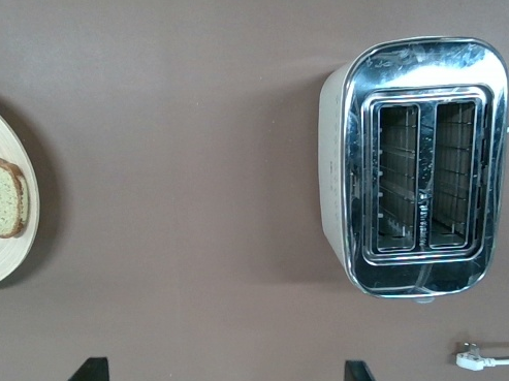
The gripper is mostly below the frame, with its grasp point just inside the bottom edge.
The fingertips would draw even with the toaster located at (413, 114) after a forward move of 226 millimetres.
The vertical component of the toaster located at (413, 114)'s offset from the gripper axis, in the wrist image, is 137 millimetres up.
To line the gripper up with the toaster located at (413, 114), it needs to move 160 millimetres right.
